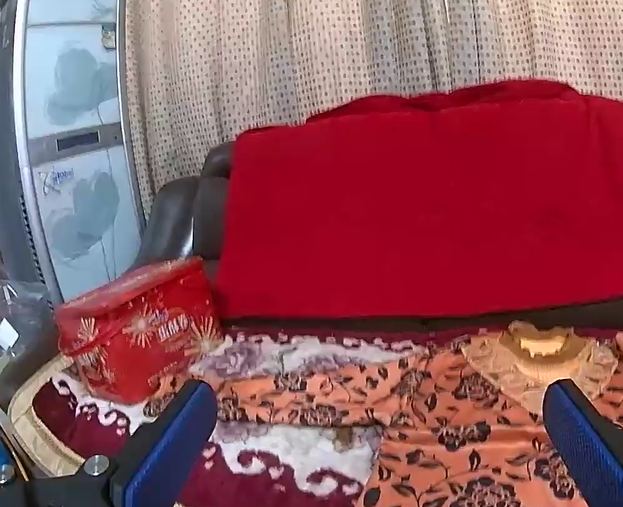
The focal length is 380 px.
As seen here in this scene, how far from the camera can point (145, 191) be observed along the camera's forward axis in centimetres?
152.2

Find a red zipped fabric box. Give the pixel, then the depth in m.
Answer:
(137, 329), 0.678 m

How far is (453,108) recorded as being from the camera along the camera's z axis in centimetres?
89.0

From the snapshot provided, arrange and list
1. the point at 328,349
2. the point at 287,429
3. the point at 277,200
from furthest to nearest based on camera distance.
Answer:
the point at 277,200, the point at 328,349, the point at 287,429

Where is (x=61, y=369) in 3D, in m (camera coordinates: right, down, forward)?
(-0.603, 0.255, 0.741)

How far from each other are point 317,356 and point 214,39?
1.202 m

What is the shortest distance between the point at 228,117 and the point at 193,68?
26.0 cm

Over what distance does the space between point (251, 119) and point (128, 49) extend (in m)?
0.697

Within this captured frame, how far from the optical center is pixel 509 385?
0.472 m

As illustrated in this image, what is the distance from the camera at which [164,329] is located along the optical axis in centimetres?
73.0

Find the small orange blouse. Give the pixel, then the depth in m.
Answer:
(480,498), 0.312 m

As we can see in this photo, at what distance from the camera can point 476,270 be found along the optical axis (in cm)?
77.0

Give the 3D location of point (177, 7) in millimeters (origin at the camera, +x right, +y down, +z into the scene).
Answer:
(-578, -967, 1249)

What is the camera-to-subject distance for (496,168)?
31.29 inches

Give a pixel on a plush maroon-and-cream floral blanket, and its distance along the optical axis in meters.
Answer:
[280,473], 0.450 meters

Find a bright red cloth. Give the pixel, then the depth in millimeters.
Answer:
(455,204), 826 millimeters

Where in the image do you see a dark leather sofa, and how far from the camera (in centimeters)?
(174, 210), 133.2 centimeters

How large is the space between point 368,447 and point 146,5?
1.733m

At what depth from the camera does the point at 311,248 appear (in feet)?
3.110

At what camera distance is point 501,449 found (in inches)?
14.18

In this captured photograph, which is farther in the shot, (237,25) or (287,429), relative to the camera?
(237,25)

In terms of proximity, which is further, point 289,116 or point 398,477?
point 289,116
